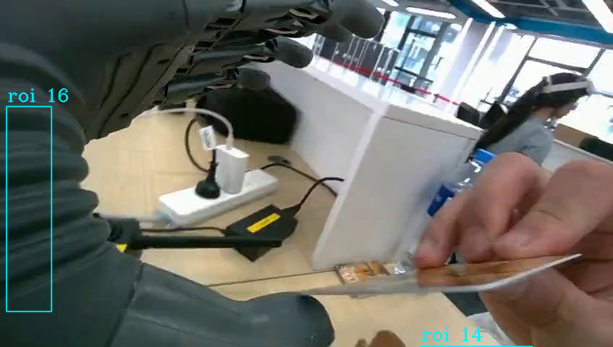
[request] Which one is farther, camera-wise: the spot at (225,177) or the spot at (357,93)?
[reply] the spot at (225,177)
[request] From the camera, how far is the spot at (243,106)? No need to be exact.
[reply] roughly 83 cm
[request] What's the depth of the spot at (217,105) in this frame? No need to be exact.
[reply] roughly 81 cm
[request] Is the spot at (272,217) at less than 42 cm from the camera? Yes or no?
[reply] no
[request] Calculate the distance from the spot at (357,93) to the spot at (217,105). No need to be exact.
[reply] roughly 50 cm
